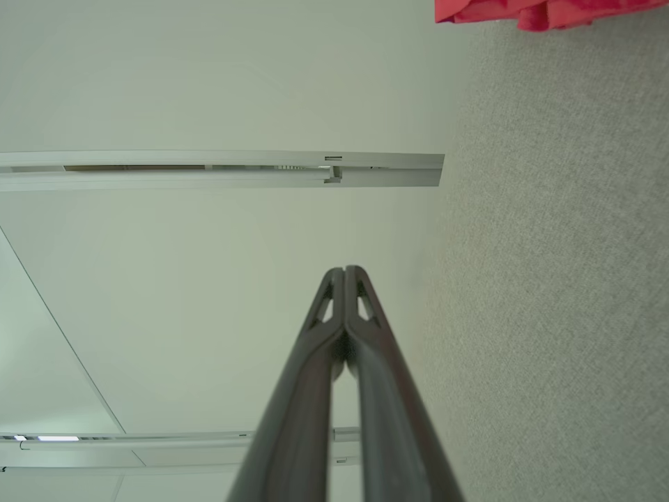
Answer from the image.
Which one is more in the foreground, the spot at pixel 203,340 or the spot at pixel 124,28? the spot at pixel 124,28
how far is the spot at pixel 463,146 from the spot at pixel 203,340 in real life 920 millimetres
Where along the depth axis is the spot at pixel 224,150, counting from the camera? 697 millimetres
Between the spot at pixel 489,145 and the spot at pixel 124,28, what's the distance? 645 millimetres
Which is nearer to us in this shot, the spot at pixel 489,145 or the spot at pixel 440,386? the spot at pixel 489,145
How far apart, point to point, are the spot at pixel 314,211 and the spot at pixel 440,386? 493 millimetres
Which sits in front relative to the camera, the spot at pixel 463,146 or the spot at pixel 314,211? the spot at pixel 463,146
